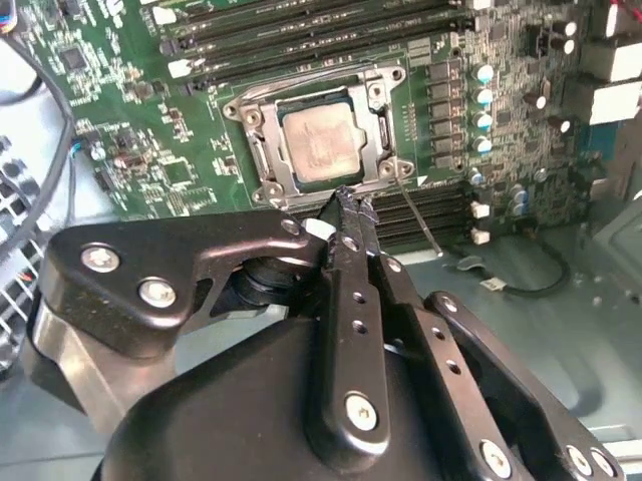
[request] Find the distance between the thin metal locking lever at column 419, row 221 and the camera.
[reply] roughly 26.2 centimeters
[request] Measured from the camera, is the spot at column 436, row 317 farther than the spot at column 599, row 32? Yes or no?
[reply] no
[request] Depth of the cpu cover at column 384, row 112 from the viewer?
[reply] roughly 22.3 centimeters
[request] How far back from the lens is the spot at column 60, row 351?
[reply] roughly 6.9 centimeters
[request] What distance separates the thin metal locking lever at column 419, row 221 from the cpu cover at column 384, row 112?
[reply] roughly 7.7 centimeters
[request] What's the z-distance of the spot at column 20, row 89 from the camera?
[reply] roughly 22.9 centimeters
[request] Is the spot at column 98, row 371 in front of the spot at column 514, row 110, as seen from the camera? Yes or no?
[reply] yes
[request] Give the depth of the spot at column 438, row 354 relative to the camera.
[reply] roughly 8.4 centimeters
